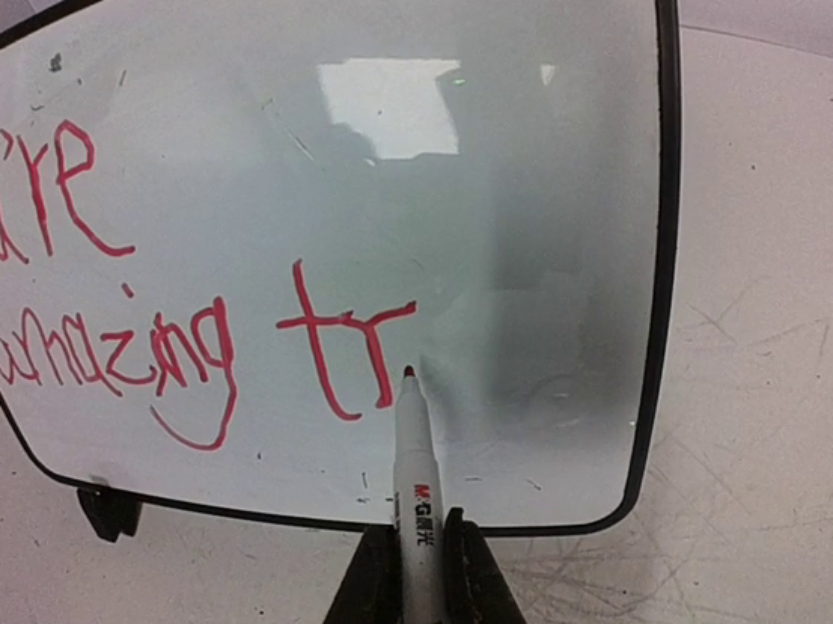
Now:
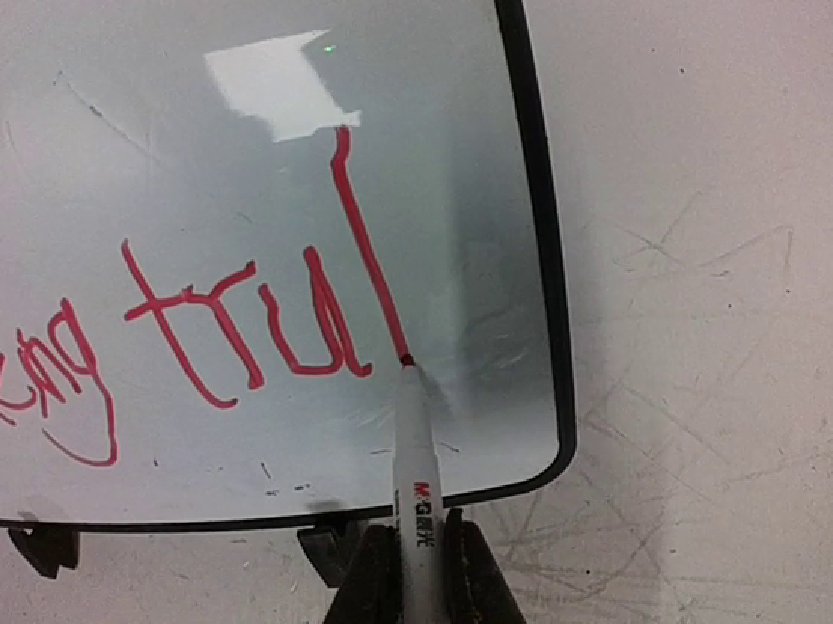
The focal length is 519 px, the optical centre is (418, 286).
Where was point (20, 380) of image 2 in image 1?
[143, 358]
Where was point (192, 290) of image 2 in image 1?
[351, 315]
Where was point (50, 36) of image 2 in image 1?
[264, 67]
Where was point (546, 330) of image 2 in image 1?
[635, 385]
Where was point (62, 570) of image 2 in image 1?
[122, 536]
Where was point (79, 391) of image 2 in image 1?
[204, 379]
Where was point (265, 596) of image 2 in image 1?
[329, 584]
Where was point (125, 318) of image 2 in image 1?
[277, 326]
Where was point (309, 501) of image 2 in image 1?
hidden
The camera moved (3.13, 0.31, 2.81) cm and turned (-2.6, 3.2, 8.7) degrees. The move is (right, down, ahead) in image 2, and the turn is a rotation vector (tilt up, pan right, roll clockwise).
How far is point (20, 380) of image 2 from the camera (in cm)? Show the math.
In image 1: (143, 358)
Lens distortion: too large to triangulate
Estimated depth ≈ 14.4 cm
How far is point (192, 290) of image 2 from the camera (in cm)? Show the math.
In image 1: (351, 315)
Lens distortion: too large to triangulate
Estimated depth ≈ 12.7 cm
